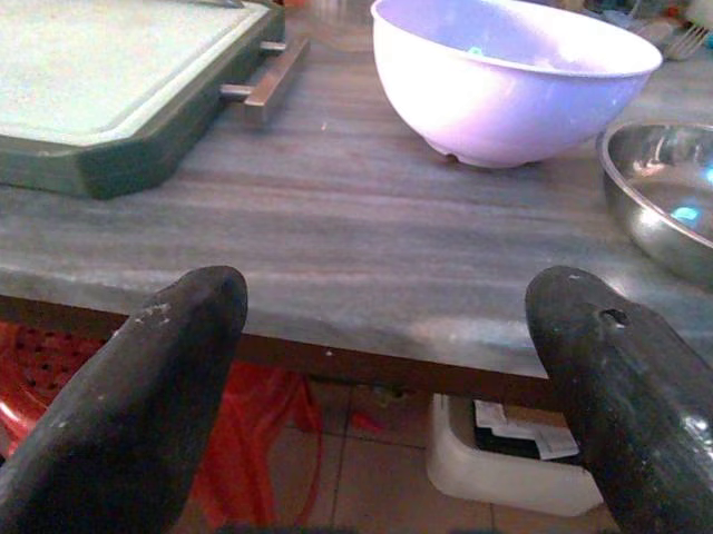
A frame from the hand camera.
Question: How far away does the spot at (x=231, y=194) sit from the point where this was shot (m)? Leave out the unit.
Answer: 0.201

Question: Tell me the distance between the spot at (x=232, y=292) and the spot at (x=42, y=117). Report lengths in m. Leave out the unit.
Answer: 0.171

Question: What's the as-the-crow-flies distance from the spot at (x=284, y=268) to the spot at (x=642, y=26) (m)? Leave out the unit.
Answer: 0.525

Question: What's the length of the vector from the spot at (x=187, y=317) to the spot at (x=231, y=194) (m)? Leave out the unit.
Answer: 0.138

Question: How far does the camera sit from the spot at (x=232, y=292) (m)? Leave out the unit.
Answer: 0.092

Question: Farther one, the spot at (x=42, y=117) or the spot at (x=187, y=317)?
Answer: spot at (x=42, y=117)

